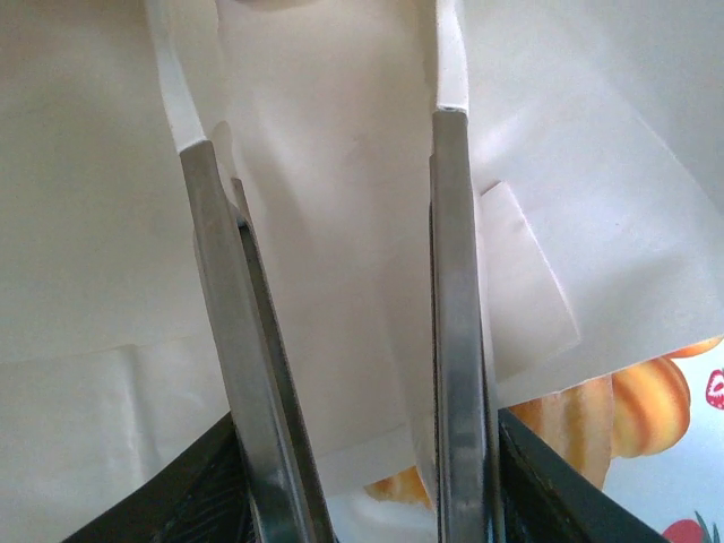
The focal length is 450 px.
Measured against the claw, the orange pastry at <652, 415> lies right.
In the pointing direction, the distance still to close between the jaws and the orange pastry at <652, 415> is 108 mm.
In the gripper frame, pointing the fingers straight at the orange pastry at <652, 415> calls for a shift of 156 mm to the right and 109 mm down.
